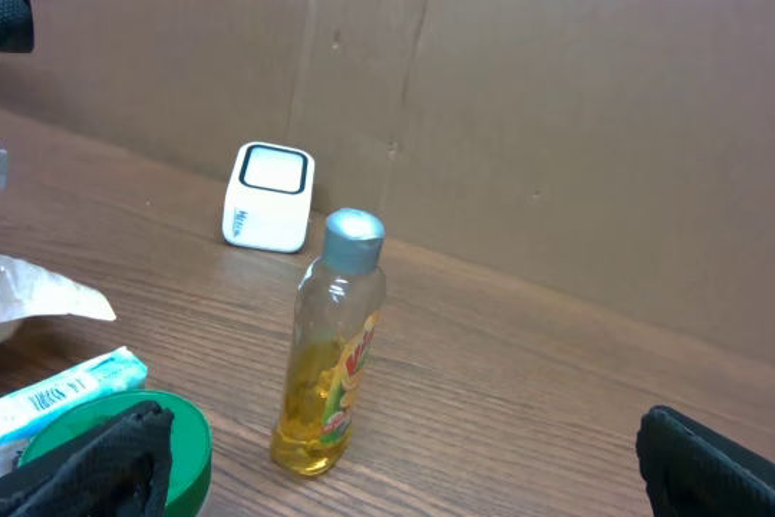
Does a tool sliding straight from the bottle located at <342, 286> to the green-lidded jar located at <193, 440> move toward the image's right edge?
No.

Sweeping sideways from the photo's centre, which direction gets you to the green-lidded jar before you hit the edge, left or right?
Left.

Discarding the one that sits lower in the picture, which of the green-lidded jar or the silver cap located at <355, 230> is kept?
The silver cap.

